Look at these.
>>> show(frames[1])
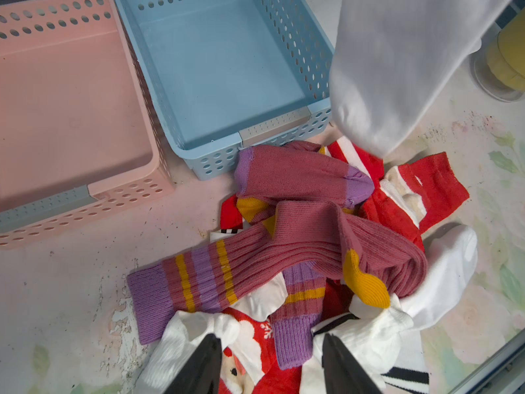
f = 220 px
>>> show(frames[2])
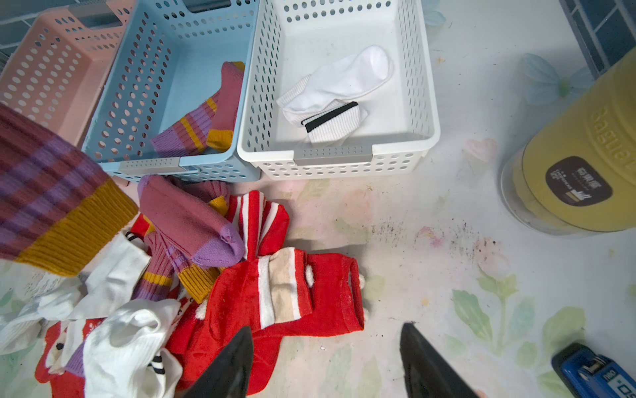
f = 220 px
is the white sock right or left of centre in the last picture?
left
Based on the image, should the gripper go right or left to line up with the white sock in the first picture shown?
right
